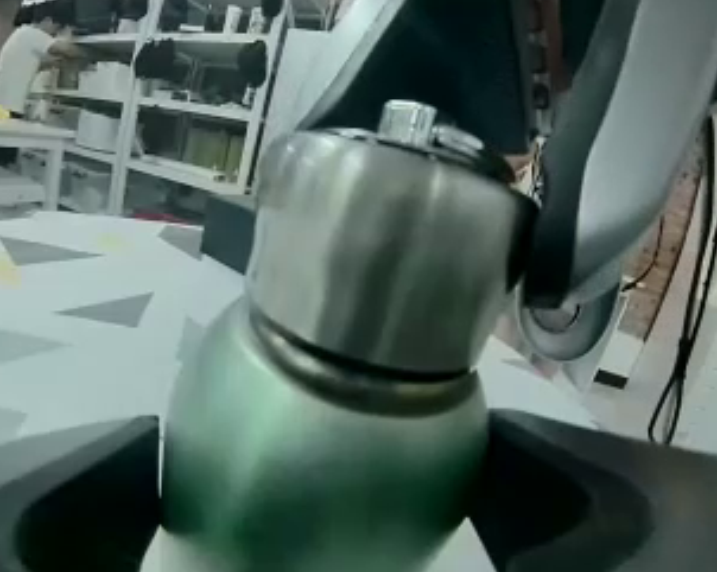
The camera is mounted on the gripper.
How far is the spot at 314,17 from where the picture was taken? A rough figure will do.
206cm.
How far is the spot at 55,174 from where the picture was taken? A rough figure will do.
99cm.
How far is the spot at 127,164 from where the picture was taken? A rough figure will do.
200cm.
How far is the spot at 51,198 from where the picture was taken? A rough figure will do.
100cm.
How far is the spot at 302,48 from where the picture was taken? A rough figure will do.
160cm.
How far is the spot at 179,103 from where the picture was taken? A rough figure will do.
181cm.
